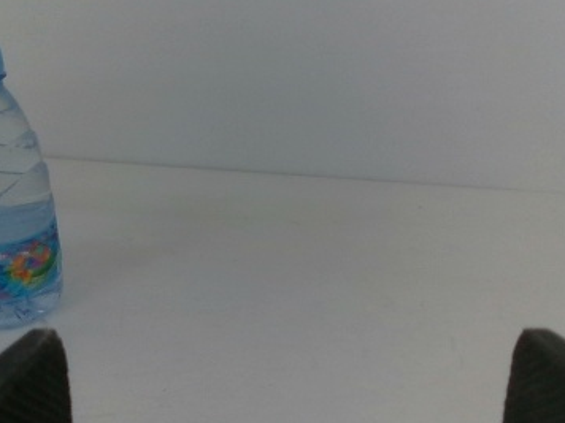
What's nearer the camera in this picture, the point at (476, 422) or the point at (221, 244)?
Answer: The point at (476, 422).
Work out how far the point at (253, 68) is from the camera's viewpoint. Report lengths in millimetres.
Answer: 617 mm.
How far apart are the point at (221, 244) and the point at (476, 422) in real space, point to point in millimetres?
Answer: 230 mm.
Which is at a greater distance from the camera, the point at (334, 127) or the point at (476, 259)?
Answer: The point at (334, 127).
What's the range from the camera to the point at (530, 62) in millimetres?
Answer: 596 mm.
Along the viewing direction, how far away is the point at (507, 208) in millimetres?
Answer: 619 mm.
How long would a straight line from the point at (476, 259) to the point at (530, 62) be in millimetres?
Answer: 176 mm.
